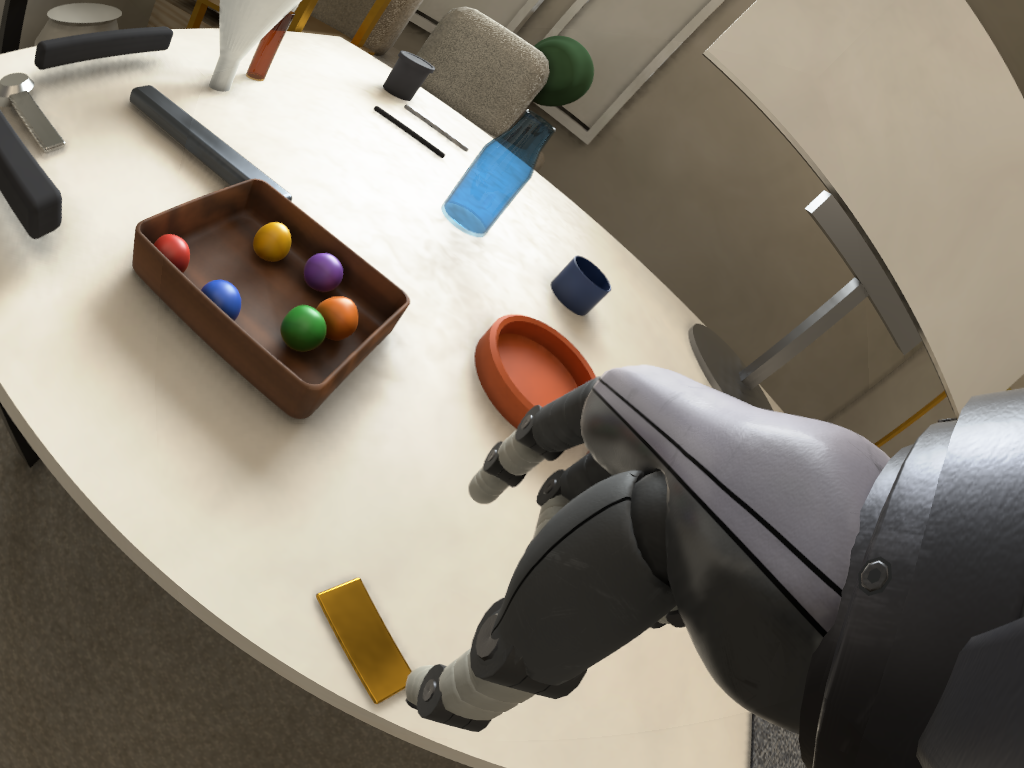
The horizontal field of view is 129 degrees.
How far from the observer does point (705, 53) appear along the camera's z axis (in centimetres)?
52.5

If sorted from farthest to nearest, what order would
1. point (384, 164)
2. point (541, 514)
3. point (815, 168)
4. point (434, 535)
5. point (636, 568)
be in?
1. point (815, 168)
2. point (384, 164)
3. point (434, 535)
4. point (541, 514)
5. point (636, 568)

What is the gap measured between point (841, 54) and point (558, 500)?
0.78 metres

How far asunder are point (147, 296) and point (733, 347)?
2.23m

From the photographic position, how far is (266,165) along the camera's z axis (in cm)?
34.8

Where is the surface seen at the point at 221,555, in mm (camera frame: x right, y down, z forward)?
(-132, 78, 167)

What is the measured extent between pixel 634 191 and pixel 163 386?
1.90 metres

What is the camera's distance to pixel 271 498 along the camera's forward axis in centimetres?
20.0

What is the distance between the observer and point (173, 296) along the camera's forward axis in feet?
0.67

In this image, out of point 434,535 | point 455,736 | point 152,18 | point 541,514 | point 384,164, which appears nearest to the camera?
point 541,514

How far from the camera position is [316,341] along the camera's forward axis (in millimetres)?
251

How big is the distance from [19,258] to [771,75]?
858mm

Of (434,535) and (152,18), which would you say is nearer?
(434,535)

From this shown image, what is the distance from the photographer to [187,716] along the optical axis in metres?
0.50

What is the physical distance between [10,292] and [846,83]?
0.95 m

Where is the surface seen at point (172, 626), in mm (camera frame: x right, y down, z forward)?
(-625, 446, 586)

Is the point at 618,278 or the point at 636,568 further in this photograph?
the point at 618,278

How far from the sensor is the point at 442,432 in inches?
11.76

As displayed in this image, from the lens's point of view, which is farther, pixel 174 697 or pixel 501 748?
pixel 174 697

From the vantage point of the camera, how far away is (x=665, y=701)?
0.859 ft

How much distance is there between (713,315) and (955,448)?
215.4 centimetres

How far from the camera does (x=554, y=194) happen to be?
0.82 metres

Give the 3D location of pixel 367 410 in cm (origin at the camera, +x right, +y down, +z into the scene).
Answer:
(-8.9, 1.6, 27.1)
